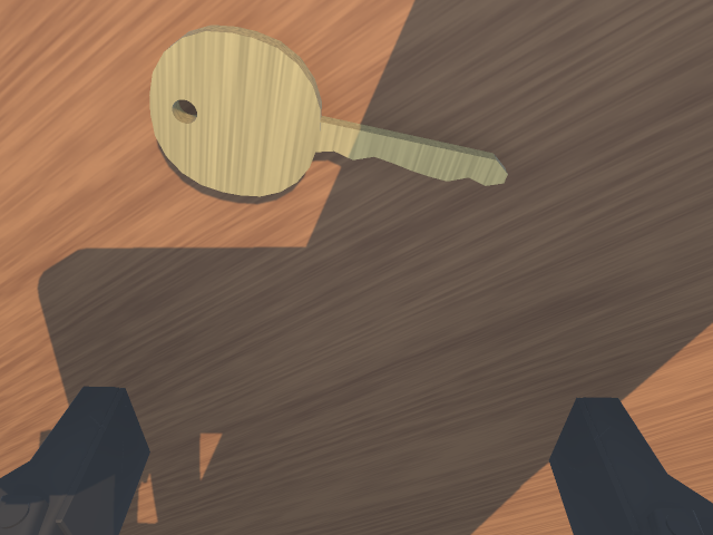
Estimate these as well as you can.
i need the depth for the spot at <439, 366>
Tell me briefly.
The distance between the lens and the spot at <439, 366> is 12.5 cm.
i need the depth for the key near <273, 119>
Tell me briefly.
The distance between the lens and the key near <273, 119> is 8.1 cm.
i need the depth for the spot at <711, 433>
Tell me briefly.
The distance between the lens and the spot at <711, 433> is 14.1 cm.
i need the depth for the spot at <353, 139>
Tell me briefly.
The distance between the lens and the spot at <353, 139> is 8.4 cm.
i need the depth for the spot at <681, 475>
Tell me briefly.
The distance between the lens and the spot at <681, 475> is 15.6 cm.
